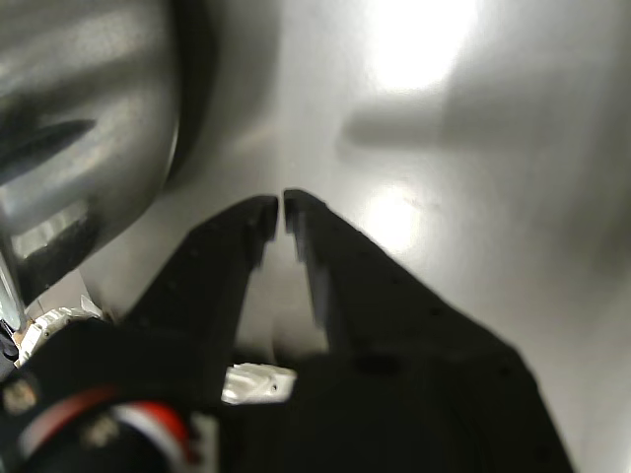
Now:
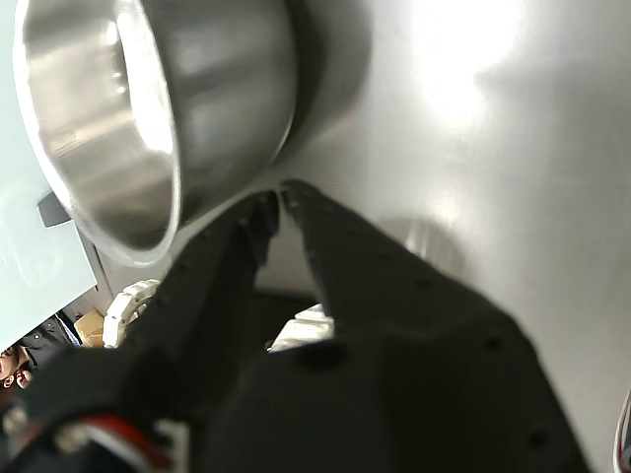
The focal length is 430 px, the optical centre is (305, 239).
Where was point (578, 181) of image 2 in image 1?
[578, 240]
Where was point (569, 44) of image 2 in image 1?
[585, 37]
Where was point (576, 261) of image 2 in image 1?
[561, 338]
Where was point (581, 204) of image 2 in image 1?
[578, 270]
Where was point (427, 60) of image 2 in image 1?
[357, 55]
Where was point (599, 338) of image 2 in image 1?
[580, 418]
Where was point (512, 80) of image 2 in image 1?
[490, 87]
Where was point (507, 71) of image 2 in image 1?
[483, 73]
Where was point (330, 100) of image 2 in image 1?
[225, 112]
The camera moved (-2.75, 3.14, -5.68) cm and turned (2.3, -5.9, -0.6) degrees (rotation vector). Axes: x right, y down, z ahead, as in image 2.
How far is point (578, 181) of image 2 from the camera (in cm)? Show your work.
Match in image 1: (578, 240)
Lens distortion: too large to triangulate
Depth ≈ 15.6 cm
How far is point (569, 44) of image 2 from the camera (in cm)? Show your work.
Match in image 1: (585, 37)
Lens distortion: too large to triangulate
Depth ≈ 12.8 cm
